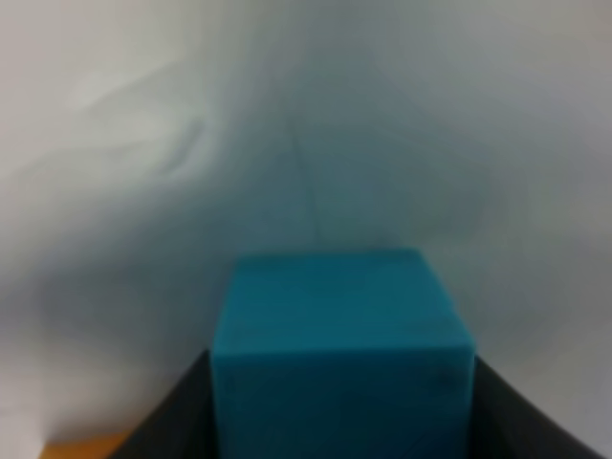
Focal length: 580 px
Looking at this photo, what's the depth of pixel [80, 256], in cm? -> roughly 14.2 cm
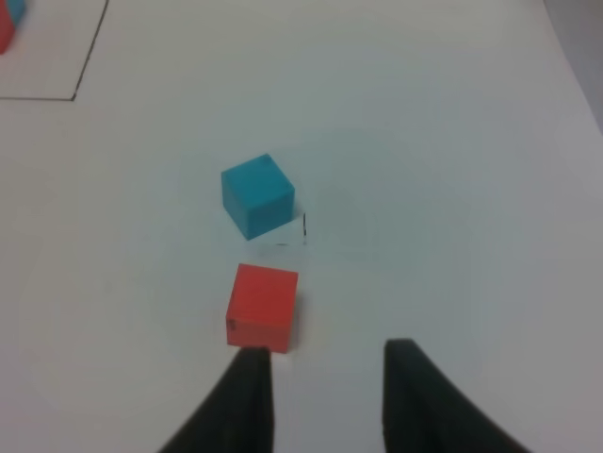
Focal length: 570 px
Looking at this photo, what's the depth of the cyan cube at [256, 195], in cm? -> roughly 41.4 cm
